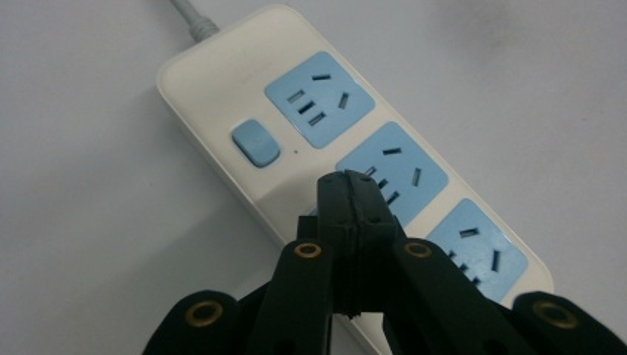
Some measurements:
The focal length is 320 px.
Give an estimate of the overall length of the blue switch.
1.8 centimeters.
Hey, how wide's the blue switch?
1.2 centimeters.
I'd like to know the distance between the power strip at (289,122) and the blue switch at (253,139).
1.6 centimeters.
